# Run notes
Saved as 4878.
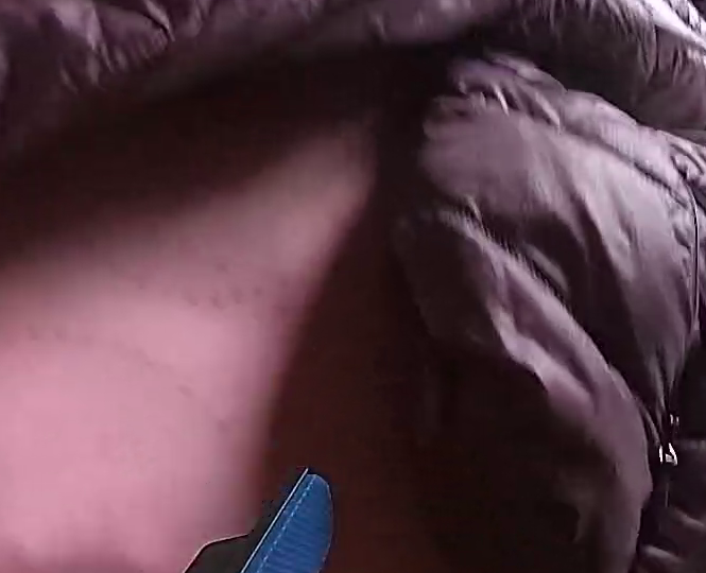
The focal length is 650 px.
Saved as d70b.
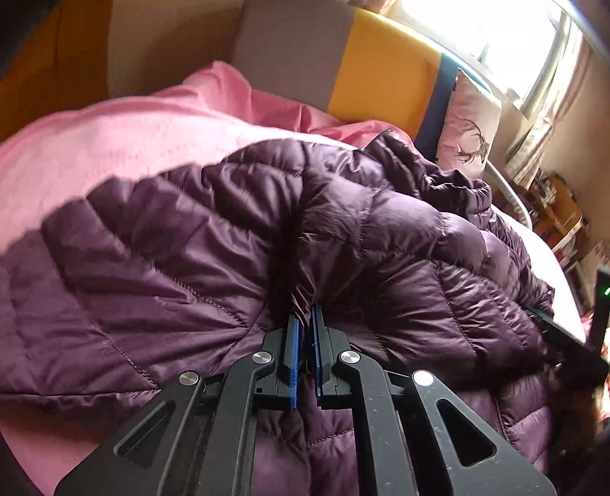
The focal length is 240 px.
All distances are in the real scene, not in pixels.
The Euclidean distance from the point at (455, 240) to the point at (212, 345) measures 7 inches.
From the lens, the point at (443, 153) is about 30 inches away.
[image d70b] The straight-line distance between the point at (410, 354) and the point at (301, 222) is 4 inches.
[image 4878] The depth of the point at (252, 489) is 6 inches.
